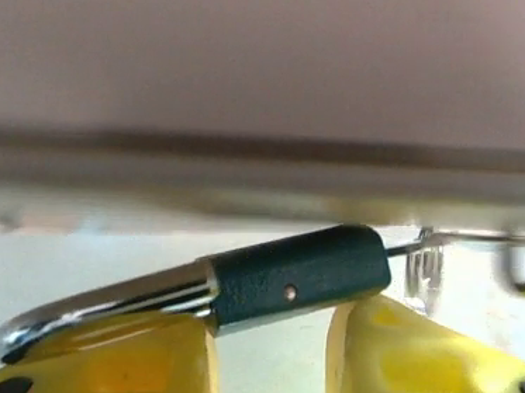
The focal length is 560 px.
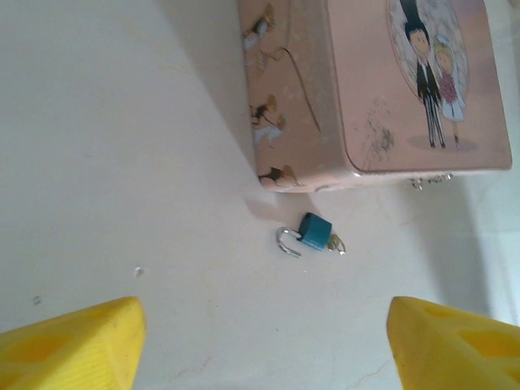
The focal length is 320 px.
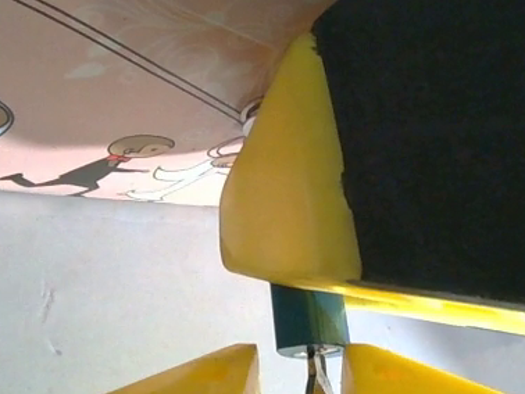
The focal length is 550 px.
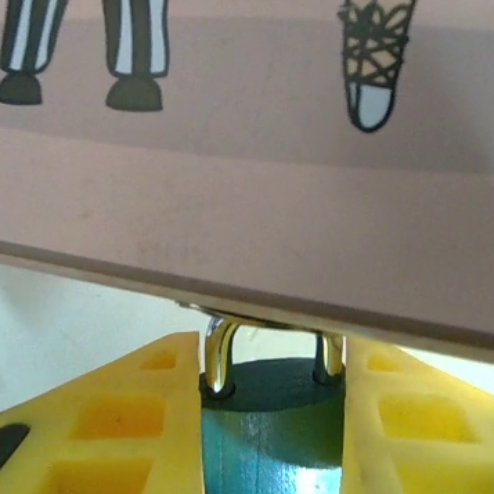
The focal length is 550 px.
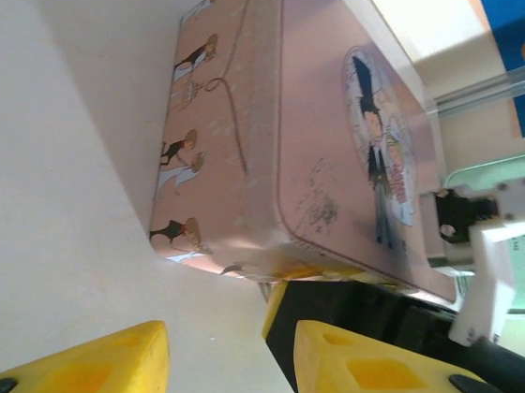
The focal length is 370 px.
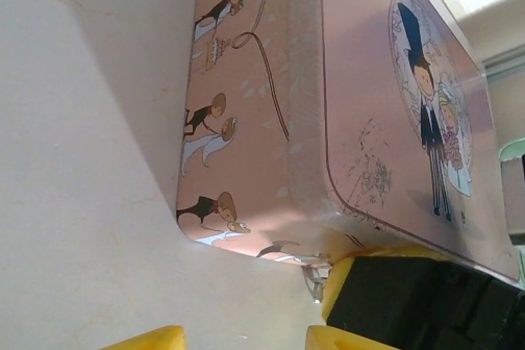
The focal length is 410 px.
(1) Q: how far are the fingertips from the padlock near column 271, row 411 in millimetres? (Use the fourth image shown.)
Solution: 25 millimeters
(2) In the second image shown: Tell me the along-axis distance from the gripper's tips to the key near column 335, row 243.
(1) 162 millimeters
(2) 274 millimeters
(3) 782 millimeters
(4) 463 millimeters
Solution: (1) 162 millimeters
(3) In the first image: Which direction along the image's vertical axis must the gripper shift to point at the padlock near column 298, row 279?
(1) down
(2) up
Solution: (2) up
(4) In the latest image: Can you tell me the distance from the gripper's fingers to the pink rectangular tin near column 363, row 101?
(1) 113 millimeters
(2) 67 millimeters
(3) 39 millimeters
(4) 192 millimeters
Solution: (1) 113 millimeters
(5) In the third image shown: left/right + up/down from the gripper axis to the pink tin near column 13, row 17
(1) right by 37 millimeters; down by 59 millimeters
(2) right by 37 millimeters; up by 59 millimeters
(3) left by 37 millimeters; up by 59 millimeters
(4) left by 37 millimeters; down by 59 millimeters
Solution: (3) left by 37 millimeters; up by 59 millimeters
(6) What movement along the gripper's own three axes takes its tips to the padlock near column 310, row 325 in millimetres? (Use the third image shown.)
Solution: Right by 2 millimeters; up by 12 millimeters; back by 2 millimeters
